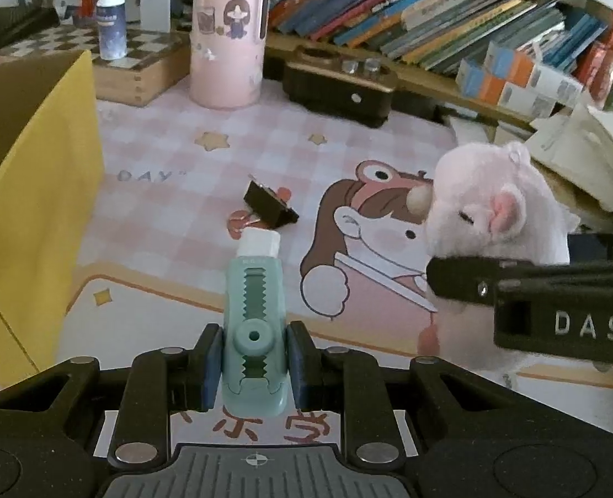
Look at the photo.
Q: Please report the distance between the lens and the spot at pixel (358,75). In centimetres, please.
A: 44.1 centimetres
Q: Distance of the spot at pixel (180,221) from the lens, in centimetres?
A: 30.7 centimetres
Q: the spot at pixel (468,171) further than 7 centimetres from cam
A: yes
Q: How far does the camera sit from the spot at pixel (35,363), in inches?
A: 6.9 inches
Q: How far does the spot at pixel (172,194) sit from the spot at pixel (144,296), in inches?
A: 4.2 inches
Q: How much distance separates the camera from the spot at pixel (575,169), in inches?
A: 16.8 inches
